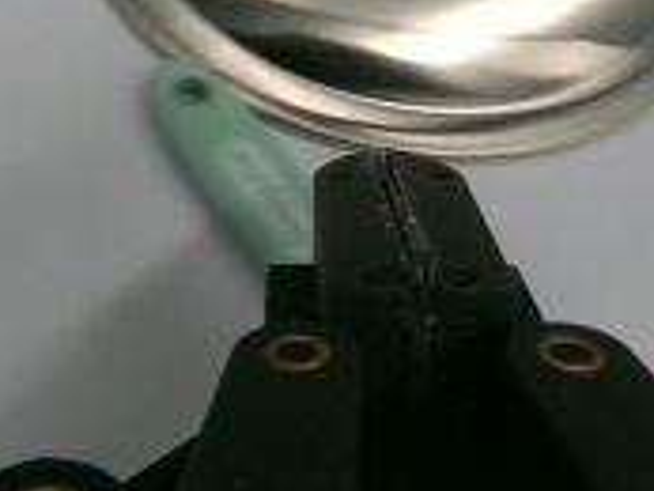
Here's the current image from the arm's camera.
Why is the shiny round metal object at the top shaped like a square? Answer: It isn't square; its edge is curved.
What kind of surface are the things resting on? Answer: They are resting on a plain, smooth, pale grey or whitish surface.
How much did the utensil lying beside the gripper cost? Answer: The photo doesn't show what it cost, so I can't tell.
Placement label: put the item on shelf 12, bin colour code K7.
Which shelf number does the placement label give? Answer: Shelf 12
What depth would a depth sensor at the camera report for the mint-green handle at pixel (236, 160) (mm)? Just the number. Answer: 144
